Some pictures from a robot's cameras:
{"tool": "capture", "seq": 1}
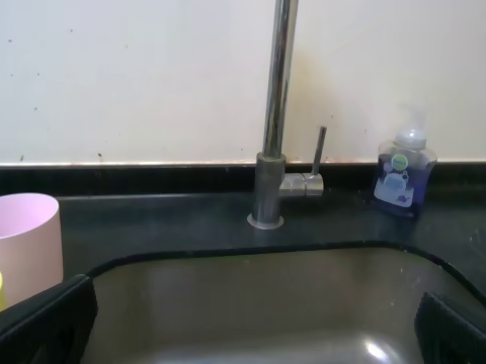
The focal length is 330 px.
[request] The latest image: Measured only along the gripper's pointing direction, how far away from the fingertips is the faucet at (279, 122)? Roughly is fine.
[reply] 316 mm
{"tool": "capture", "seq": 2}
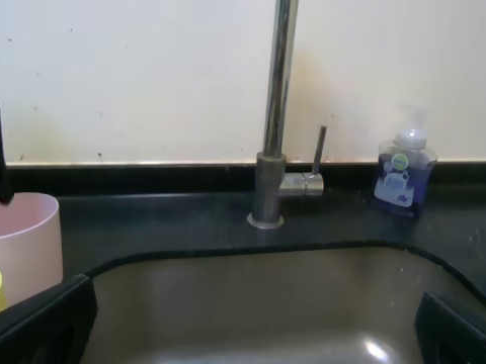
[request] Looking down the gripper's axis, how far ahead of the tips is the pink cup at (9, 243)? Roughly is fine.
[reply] 122 mm
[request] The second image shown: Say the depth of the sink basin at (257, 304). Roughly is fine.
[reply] 410 mm
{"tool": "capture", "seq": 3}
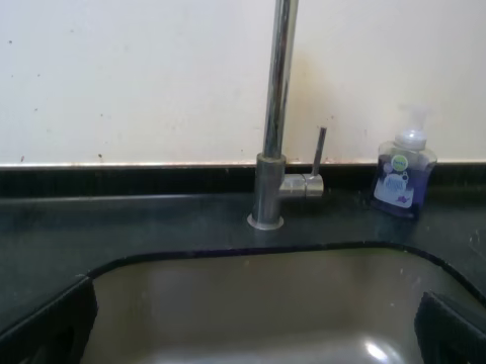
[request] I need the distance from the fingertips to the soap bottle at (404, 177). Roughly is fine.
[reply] 436 mm
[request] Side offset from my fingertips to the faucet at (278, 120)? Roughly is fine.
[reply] right by 20 mm
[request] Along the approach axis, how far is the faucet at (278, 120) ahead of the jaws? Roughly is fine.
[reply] 316 mm
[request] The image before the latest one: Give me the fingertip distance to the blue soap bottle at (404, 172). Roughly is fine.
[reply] 435 mm
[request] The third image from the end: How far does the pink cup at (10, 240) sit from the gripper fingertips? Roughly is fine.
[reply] 244 mm
